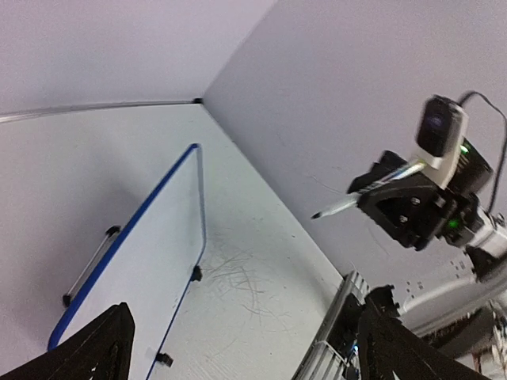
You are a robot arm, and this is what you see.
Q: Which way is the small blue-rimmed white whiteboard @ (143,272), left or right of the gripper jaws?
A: Left
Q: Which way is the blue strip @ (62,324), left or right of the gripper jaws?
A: Left
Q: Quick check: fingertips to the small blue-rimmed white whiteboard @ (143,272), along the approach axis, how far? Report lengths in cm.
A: Roughly 12.6 cm
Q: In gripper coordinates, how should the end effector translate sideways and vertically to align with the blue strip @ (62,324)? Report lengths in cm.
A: Left: 12.3 cm; down: 5.4 cm
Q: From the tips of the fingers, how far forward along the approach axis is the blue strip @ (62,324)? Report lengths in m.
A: Roughly 0.018 m
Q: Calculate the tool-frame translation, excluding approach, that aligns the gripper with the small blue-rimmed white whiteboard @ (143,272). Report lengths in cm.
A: Left: 10.5 cm; down: 10.1 cm
